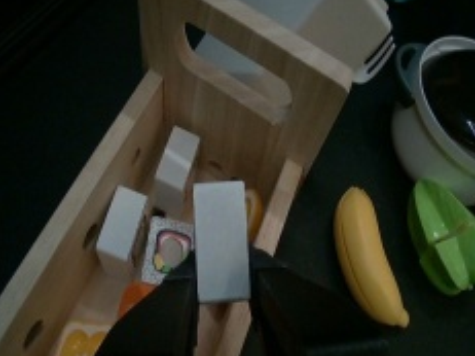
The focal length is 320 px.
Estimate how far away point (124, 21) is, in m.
0.328
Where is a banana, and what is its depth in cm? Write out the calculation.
Pixel: (367, 256)
Endpoints: (343, 269), (386, 255)
Span in pixels = sqrt((386 - 343)**2 + (269 - 255)**2) = 45 px
Real span ~ 3.2 cm
Distance = focal length * real span / span in pixels = 320 * 3.2 / 45 = 22.8 cm
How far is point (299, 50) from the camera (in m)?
0.158
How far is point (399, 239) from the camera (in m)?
0.280
